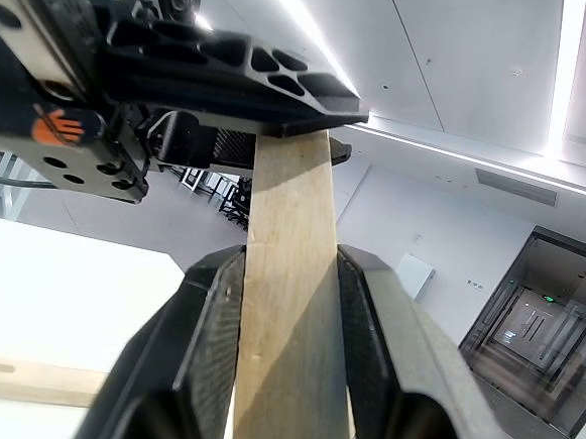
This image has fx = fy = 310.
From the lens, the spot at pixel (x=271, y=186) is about 10.7 centimetres away.
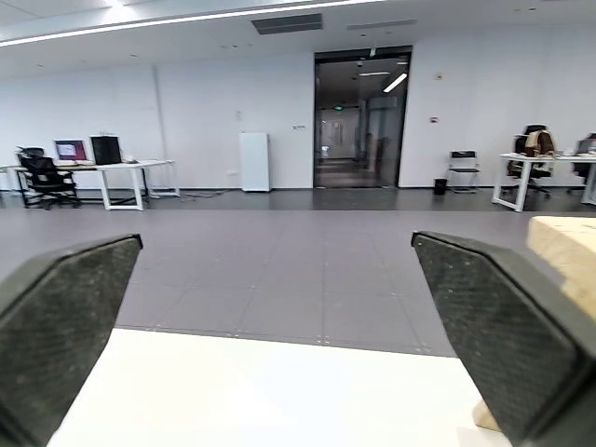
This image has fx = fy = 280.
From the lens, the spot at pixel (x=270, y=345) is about 43.2 centimetres away.
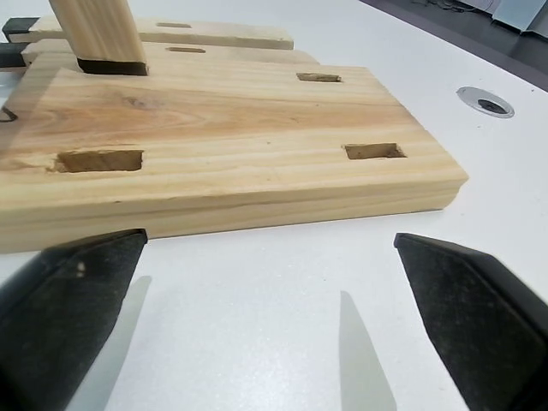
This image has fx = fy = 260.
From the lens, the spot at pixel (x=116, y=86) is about 15.7 centimetres away.
